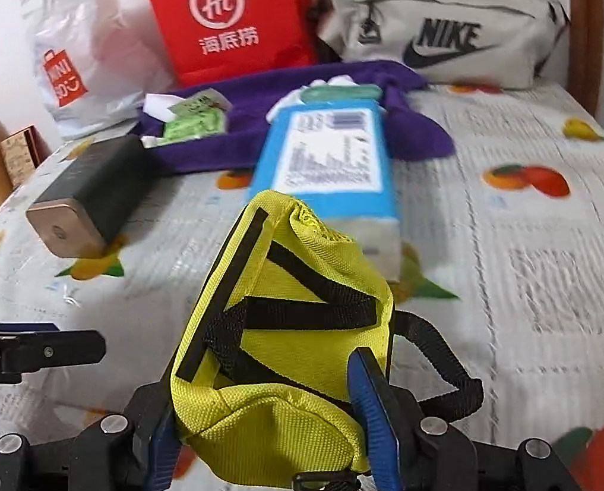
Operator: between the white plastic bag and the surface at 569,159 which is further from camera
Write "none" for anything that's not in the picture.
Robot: the white plastic bag
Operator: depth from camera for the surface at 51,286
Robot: 27.8cm
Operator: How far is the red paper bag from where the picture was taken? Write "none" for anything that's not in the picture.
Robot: 44.7cm
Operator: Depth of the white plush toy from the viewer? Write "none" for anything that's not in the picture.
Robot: none
